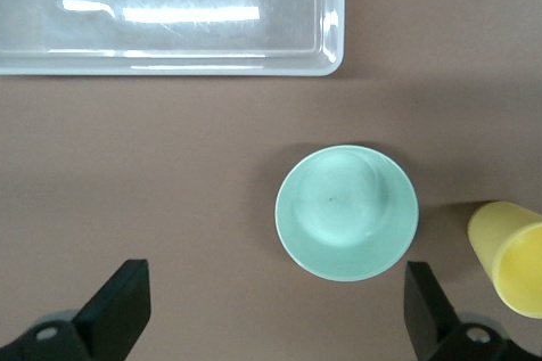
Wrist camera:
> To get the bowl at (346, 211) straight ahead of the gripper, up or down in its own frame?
Down.
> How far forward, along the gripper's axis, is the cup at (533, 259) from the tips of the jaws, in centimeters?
21.3 centimeters.
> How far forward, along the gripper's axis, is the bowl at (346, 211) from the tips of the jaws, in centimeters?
24.9 centimeters.
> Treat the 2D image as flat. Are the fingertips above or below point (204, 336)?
Above.
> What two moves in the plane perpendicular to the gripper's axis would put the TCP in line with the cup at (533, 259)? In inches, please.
Right: 8.3 inches, then down: 3.0 inches.
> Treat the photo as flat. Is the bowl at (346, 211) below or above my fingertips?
Above.
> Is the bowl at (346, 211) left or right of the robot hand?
Right.
